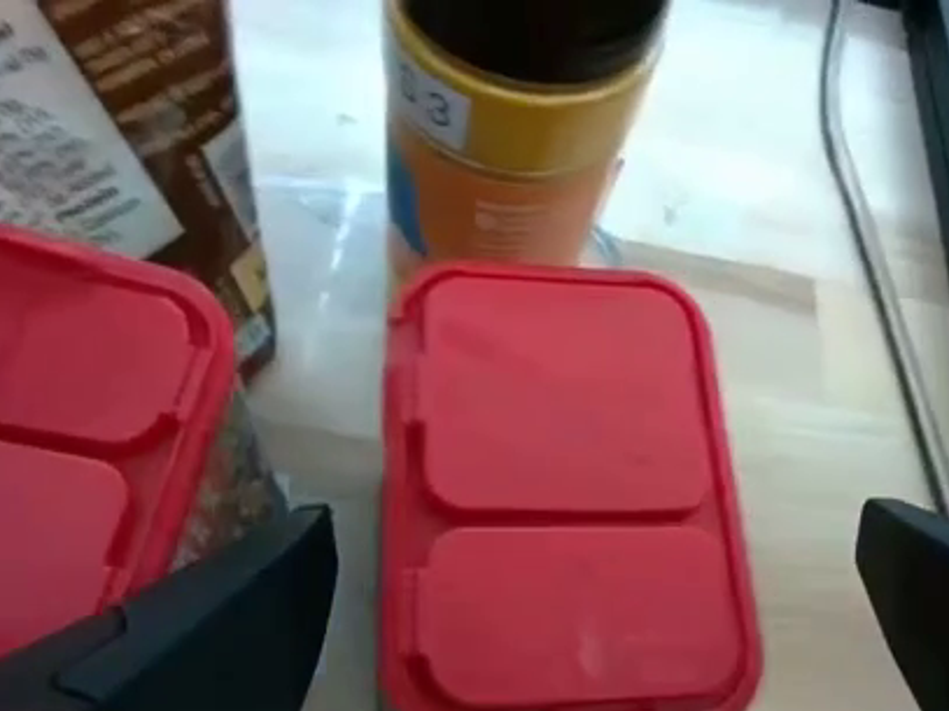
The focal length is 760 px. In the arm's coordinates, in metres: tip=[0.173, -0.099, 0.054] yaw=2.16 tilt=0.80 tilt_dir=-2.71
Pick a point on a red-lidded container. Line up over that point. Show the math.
Red-lidded container: pixel (567, 621)
Going straight down, the gripper lands at: (619, 546)
Offset right in the image ≈ -0.010 m
Offset up in the image ≈ -0.013 m
Image right, in the arm's axes = (cos(yaw), sin(yaw)) = (cos(2.16), sin(2.16)) = (-0.556, 0.831)
Image up, in the arm's axes = (-sin(yaw), cos(yaw)) = (-0.831, -0.556)
Move = offset right * image right + offset up * image up = -0.010 * (-0.556, 0.831) + (-0.013) * (-0.831, -0.556) = (0.016, -0.001) m
Goal = tip + move = (0.173, -0.099) + (0.016, -0.001) = (0.189, -0.100) m
Distance to move = sqrt(0.016^2 + (-0.001)^2) = 0.016 m
Lined up before moving (within 0.02 m)? 0.016 < 0.02, so yes
